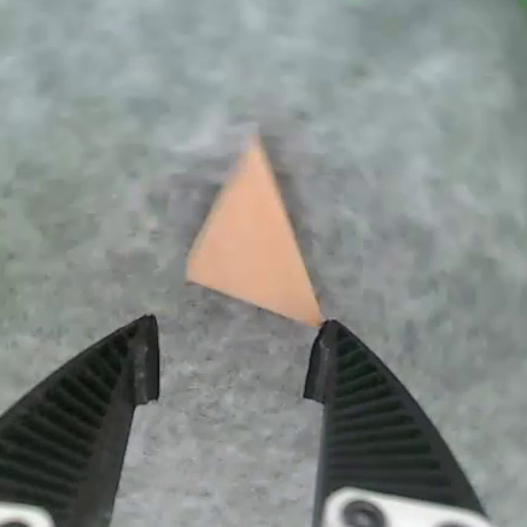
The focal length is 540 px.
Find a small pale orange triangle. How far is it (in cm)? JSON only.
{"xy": [252, 244], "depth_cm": 12.5}
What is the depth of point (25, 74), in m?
0.115
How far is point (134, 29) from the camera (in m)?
0.110
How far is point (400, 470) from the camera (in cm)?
8.4
